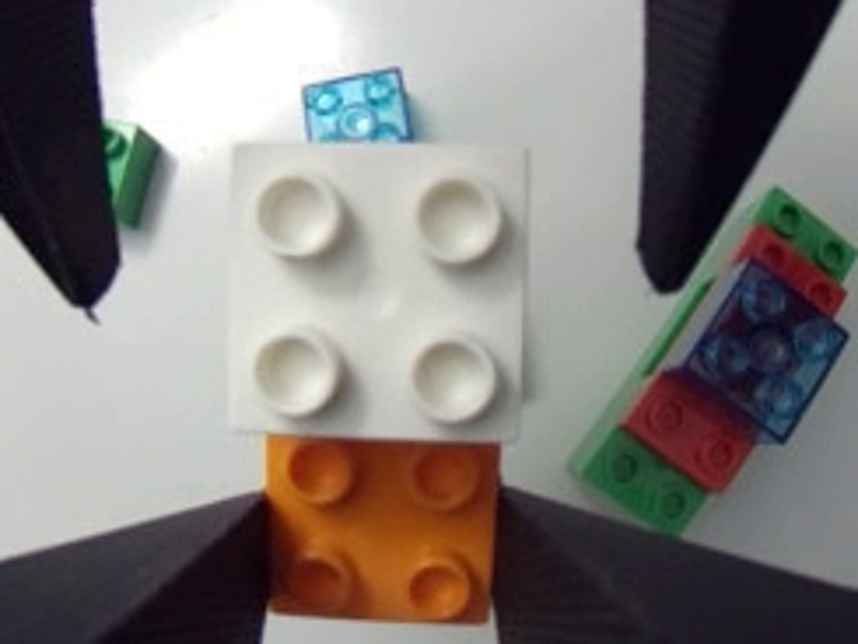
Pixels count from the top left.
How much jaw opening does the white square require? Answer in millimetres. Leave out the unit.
30
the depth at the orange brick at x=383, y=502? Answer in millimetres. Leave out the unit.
100
